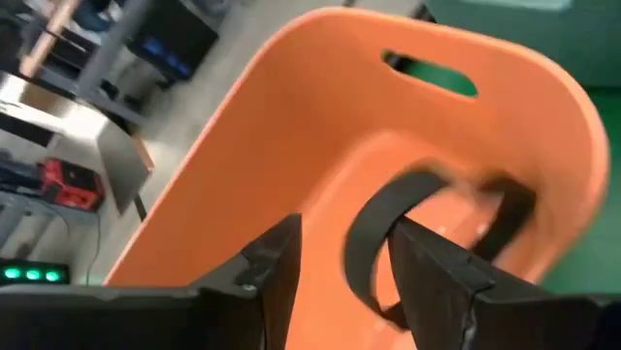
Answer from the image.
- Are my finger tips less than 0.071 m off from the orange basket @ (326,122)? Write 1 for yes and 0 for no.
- 0
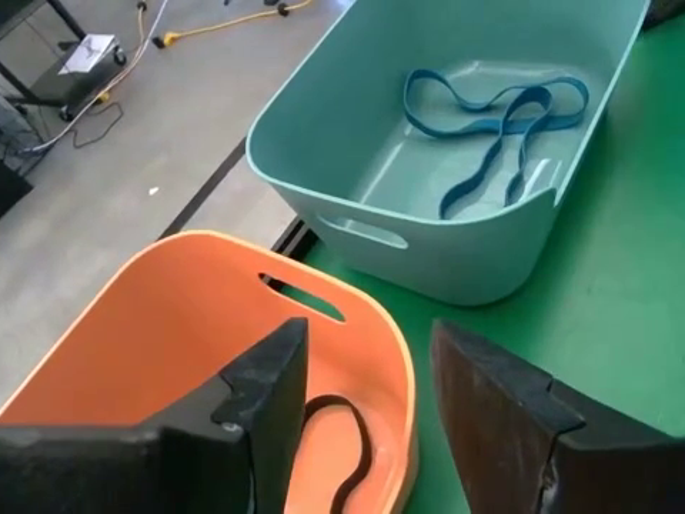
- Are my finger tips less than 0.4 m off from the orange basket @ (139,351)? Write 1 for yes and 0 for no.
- 1
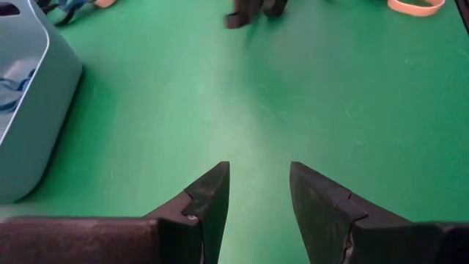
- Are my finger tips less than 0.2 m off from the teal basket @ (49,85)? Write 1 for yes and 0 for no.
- 0
